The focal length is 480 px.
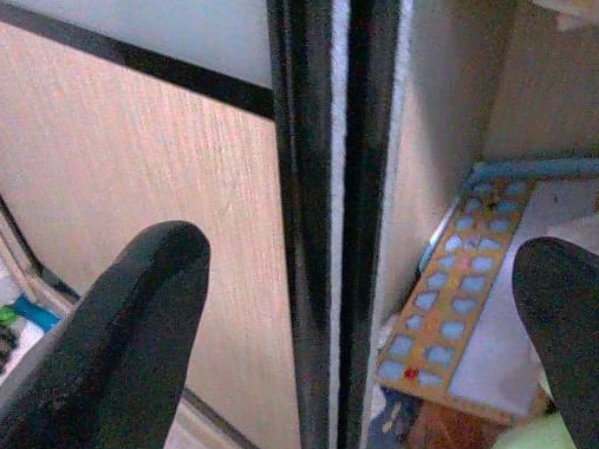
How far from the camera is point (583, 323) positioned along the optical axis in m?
0.074

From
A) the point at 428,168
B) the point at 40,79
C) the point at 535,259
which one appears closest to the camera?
the point at 535,259

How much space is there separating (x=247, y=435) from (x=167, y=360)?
650 millimetres

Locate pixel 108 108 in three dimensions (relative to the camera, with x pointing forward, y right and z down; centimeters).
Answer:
(42.0, -16.2, -9.9)

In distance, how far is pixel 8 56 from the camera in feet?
1.624

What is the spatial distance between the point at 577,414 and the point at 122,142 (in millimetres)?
424

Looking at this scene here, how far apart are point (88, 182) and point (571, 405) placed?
1.770 feet

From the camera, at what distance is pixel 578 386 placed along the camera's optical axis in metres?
0.077

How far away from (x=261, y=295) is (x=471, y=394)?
0.837 feet

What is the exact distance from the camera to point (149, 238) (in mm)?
89

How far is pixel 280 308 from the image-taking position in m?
0.408

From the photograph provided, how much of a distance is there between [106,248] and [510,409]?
499mm

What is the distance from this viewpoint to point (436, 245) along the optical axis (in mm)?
666

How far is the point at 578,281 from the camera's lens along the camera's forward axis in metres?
0.076

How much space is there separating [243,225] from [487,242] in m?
0.382

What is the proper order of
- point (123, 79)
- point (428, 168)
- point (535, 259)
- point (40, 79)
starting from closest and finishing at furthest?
point (535, 259) < point (123, 79) < point (40, 79) < point (428, 168)

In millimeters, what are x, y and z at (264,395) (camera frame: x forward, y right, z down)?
(550, -39, 194)

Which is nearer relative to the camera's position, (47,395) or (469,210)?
(47,395)

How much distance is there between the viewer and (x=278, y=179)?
314 mm

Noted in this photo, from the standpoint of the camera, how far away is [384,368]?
560 millimetres

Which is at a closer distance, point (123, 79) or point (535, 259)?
point (535, 259)

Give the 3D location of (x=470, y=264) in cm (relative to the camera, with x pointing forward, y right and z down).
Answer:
(60.9, 22.2, 5.1)
